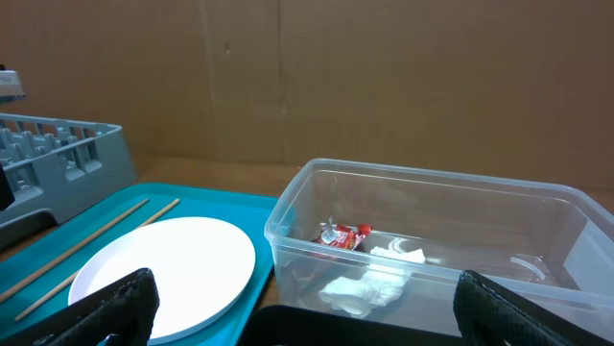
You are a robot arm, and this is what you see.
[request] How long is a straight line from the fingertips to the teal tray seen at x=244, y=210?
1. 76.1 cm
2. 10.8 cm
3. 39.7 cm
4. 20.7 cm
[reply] 3.
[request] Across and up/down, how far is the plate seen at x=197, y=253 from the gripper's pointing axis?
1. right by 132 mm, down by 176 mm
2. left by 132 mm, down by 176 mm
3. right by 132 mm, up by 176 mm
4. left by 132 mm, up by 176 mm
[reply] 2.
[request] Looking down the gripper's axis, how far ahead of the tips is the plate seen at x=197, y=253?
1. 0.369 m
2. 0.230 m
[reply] 2.
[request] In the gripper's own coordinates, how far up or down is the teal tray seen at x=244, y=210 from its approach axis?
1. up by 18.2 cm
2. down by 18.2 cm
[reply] 2.
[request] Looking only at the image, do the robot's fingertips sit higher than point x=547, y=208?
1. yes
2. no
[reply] 2.
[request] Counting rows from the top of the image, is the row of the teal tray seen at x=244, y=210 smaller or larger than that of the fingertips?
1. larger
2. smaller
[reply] 2.
